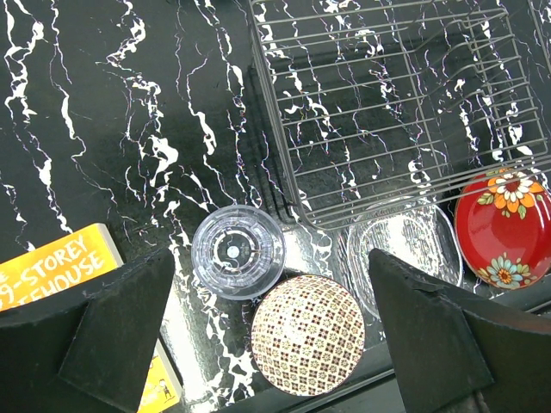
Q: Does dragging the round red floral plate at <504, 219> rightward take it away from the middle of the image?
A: yes
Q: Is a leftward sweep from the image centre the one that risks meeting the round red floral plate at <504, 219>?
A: no
